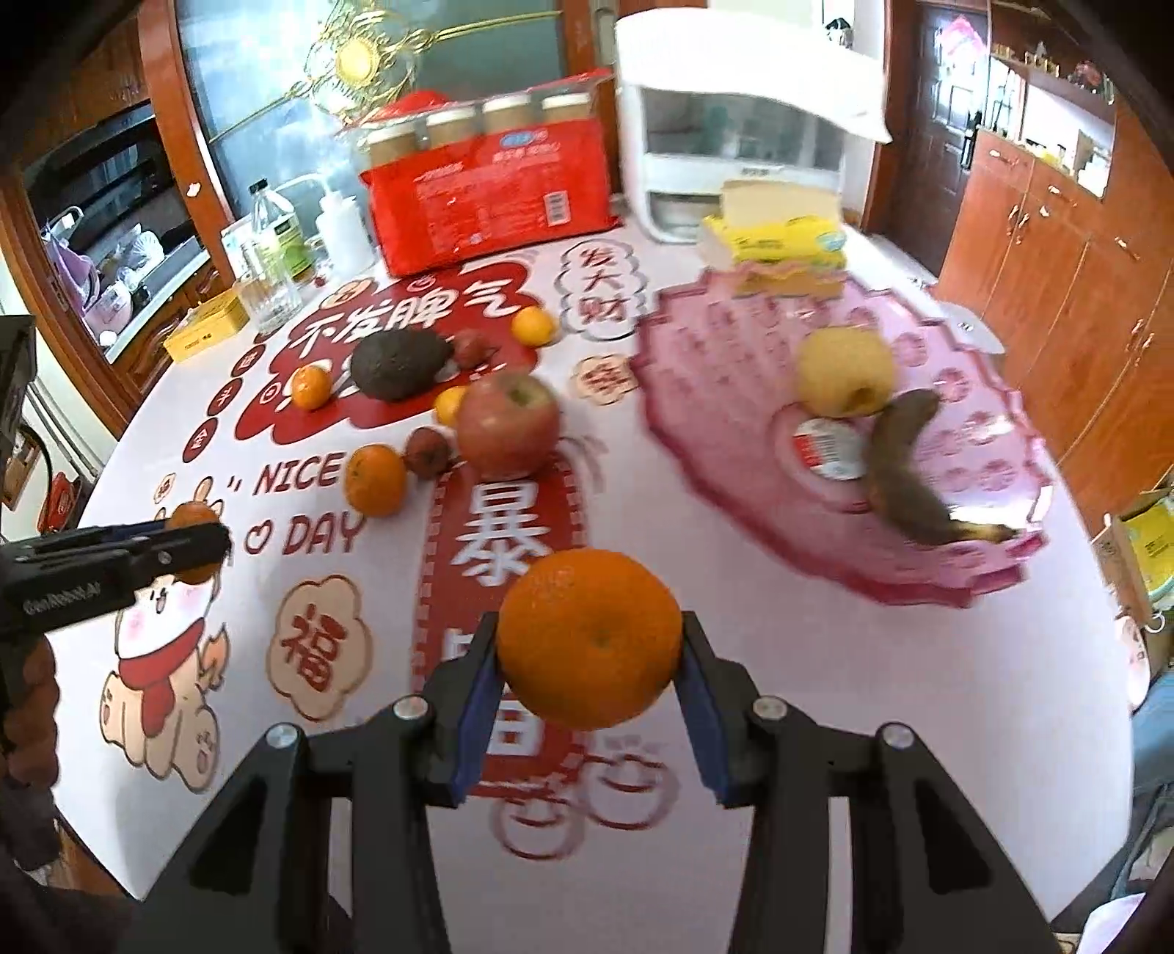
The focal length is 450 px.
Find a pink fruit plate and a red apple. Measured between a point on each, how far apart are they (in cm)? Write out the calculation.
Pink fruit plate: pixel (715, 362), depth ≈ 27.7 cm
Red apple: pixel (507, 419), depth ≈ 23.6 cm
Difference in the image plane ≈ 13.6 cm
Depth difference = 27.7 - 23.6 = 4.1 cm
Total distance = √(difference in the image plane² + depth difference²) = √(13.6² + 4.1²) = 14.2 cm
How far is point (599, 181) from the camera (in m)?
0.431
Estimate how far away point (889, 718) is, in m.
0.172
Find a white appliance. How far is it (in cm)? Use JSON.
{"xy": [682, 133], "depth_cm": 33.7}
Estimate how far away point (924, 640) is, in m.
0.191
